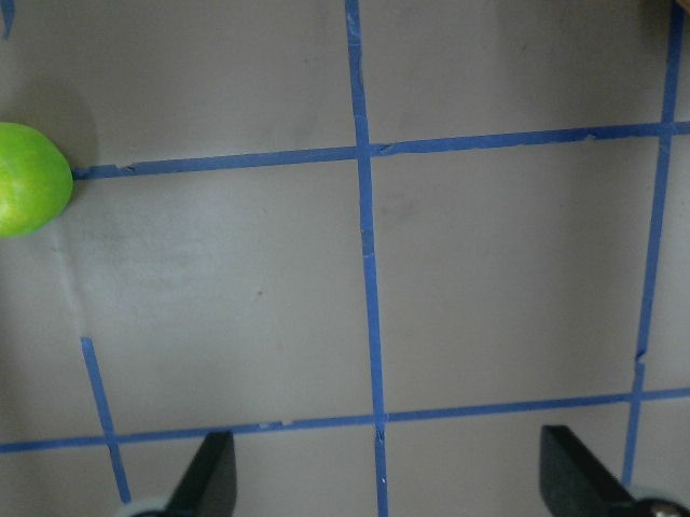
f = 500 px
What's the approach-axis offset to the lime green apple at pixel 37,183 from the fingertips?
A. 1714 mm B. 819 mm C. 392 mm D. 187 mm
D. 187 mm
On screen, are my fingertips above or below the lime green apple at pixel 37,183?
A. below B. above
A. below
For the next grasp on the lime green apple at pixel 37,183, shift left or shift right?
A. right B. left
B. left
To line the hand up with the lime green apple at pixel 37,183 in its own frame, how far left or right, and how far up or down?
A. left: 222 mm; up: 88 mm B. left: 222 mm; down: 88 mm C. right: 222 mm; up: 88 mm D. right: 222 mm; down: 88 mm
A. left: 222 mm; up: 88 mm
